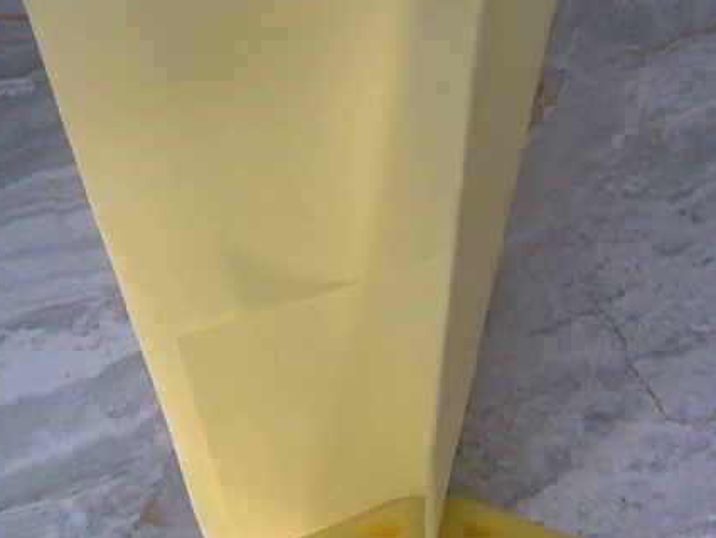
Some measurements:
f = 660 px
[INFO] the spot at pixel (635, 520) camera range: 4 inches
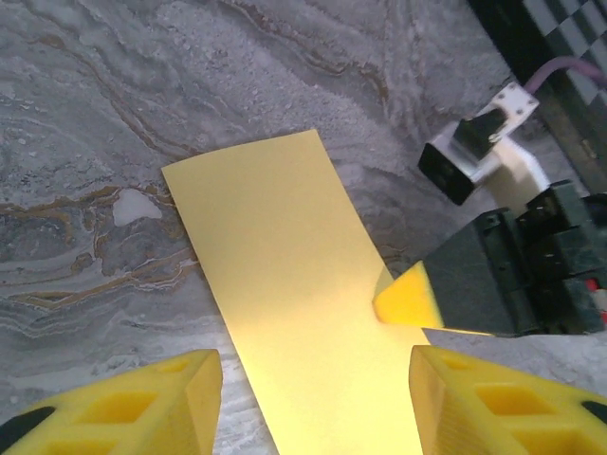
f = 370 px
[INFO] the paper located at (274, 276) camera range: 8 inches
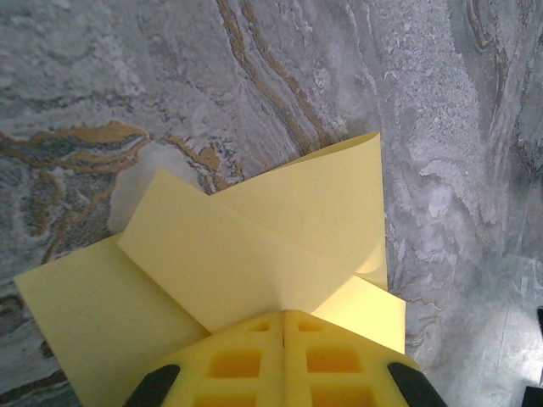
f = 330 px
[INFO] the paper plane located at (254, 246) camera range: 3 inches
